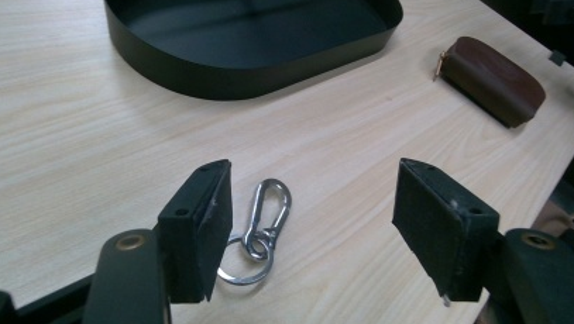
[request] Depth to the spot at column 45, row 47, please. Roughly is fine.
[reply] The depth is 20 centimeters.
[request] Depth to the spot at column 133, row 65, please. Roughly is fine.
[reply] The depth is 20 centimeters.
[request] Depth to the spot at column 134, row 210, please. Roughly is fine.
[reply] The depth is 15 centimeters.
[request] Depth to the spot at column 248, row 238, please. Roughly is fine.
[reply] The depth is 16 centimeters.
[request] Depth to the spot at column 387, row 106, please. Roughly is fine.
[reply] The depth is 27 centimeters.
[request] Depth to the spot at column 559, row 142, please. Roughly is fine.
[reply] The depth is 32 centimeters.
